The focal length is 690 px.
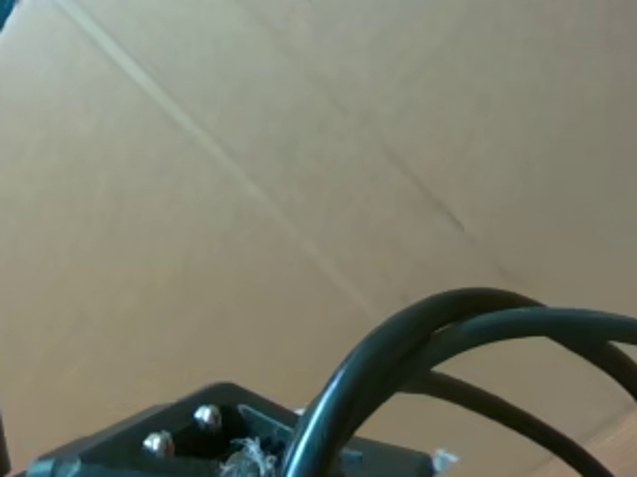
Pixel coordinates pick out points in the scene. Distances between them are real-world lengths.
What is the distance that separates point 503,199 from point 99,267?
48.5 cm

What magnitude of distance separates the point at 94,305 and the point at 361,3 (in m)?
0.496

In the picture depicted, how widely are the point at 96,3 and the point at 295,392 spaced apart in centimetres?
48.5

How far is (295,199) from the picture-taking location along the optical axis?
72.4 centimetres

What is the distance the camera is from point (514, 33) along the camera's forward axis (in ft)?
1.977

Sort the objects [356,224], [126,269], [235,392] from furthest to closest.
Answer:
[126,269] > [356,224] > [235,392]

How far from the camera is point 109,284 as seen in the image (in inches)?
33.25

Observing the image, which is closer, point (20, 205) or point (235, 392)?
point (235, 392)

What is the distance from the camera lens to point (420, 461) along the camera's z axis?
154 millimetres

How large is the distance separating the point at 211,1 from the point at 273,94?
10.9cm

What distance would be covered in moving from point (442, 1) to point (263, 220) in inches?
11.32

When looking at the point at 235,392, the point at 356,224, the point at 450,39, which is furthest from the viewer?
the point at 356,224

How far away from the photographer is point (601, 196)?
630 mm

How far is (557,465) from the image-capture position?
2.360 feet

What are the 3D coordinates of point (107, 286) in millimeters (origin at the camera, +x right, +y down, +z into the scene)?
(-260, 59, 846)

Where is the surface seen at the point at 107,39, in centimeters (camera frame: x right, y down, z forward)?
(-22.3, -21.1, 72.4)

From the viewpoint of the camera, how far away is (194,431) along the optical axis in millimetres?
186

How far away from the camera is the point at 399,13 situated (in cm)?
62.4

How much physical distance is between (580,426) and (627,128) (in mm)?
311

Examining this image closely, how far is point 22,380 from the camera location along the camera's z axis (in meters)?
0.958

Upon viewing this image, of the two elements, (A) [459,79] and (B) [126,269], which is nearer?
(A) [459,79]

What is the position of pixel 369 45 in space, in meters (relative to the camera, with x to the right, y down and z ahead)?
(0.047, -0.179, 0.643)

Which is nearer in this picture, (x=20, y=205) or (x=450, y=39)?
(x=450, y=39)
